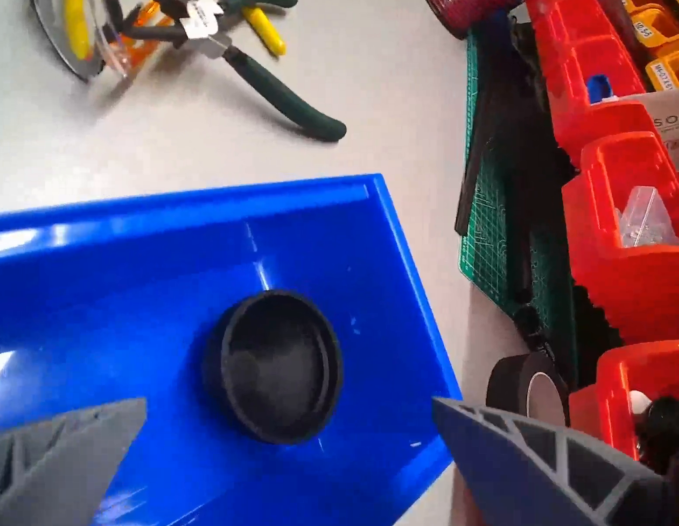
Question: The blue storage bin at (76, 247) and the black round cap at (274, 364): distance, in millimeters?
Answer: 96 mm.

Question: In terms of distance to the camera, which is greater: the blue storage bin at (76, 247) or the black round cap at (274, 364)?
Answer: The black round cap.

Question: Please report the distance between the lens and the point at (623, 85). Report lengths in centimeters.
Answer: 37.4 cm.

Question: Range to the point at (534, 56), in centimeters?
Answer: 65.7 cm.

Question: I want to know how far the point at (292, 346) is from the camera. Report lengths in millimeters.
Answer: 168 mm.

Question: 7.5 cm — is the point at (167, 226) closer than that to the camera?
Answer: No.

